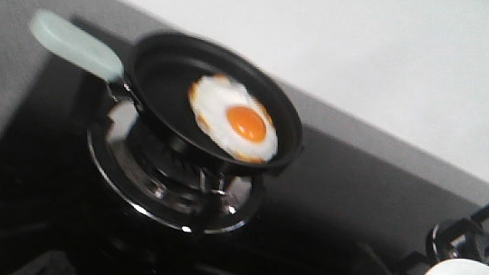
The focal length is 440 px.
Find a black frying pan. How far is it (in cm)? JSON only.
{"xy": [167, 63], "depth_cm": 40.6}
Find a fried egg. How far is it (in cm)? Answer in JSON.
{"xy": [234, 120], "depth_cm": 37.8}
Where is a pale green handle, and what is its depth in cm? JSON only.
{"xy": [58, 35], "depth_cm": 27.2}
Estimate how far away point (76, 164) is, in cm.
36.4
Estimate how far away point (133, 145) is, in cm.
38.5
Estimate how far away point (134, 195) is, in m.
0.36
